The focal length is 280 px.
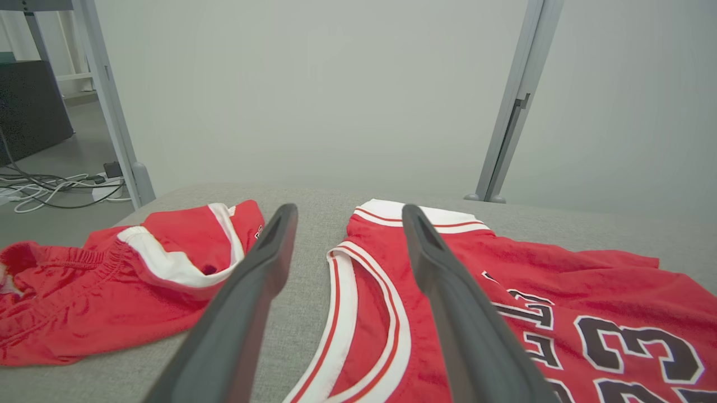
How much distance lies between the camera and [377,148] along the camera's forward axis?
2.287ft

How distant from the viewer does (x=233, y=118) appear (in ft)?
2.296

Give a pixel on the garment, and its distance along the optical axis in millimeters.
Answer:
(560, 280), 250 millimeters

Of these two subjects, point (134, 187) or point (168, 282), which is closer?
point (168, 282)

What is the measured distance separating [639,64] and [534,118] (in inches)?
8.99

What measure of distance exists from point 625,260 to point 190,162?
35.95 inches

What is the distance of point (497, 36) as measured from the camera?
0.559 meters

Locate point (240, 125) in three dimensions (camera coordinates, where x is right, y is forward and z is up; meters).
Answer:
(-0.304, 0.707, 0.183)

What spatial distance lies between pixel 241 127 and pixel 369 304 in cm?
62.9

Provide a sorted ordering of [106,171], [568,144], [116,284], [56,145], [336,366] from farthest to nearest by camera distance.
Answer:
[56,145] → [106,171] → [568,144] → [116,284] → [336,366]

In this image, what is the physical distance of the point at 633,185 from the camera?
26.56 inches

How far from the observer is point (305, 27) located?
23.10 inches

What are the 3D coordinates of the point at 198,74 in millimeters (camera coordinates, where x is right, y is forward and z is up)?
(-388, 655, 296)

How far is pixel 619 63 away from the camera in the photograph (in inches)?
21.89

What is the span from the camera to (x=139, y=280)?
0.227m

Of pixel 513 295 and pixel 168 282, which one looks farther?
pixel 513 295

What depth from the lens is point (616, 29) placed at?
0.529 metres

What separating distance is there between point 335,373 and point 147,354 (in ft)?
0.446
